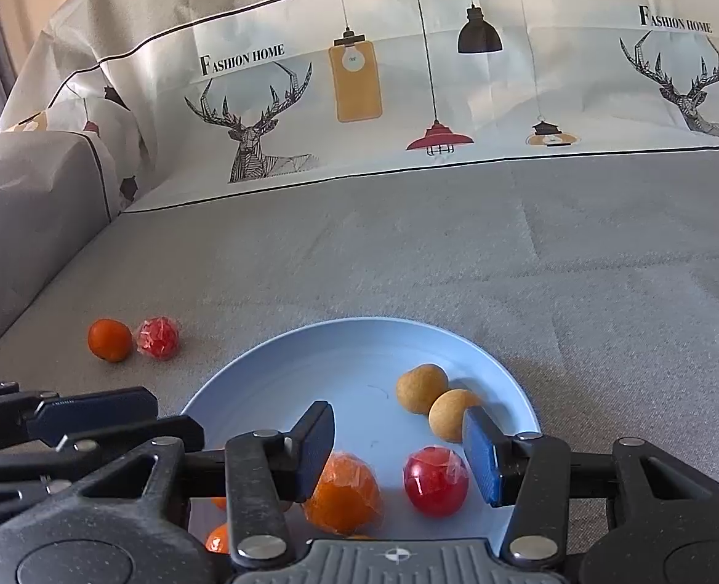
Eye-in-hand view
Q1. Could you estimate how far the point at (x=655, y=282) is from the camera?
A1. 285 mm

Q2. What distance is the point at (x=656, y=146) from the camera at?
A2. 441 mm

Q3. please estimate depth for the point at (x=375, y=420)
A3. 251 mm

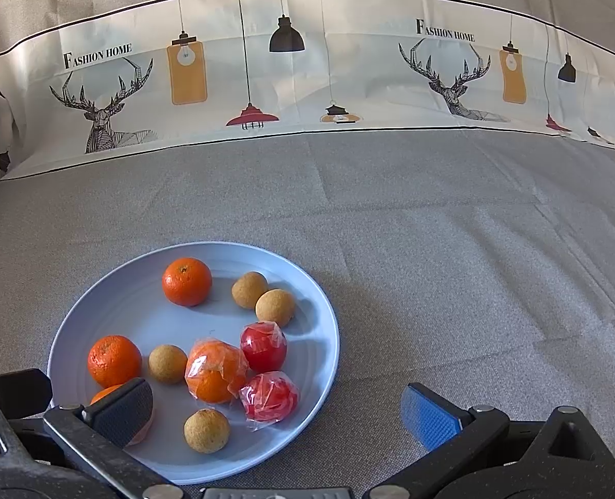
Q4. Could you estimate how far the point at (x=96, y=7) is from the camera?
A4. 483 mm

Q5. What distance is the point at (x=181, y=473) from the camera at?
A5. 175 mm

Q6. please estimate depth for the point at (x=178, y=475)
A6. 174 mm

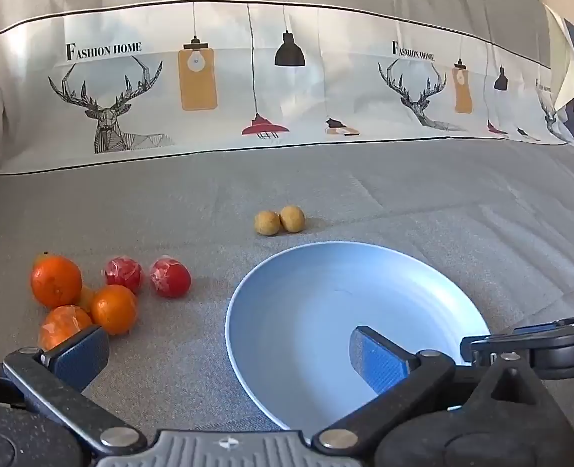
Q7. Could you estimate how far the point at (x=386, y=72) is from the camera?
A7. 693 mm

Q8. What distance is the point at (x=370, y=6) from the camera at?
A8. 633 mm

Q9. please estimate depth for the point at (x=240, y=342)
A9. 235 mm

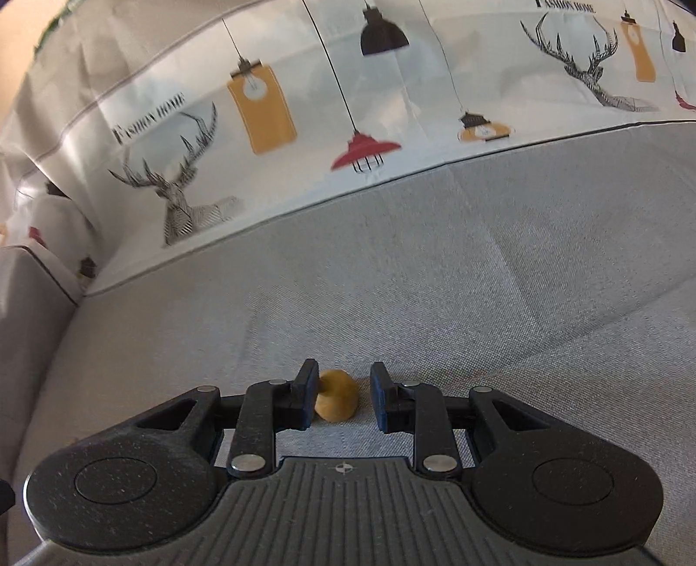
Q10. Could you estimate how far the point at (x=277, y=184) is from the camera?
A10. 355 mm

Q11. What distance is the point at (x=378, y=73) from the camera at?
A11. 319 mm

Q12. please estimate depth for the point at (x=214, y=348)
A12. 234 mm

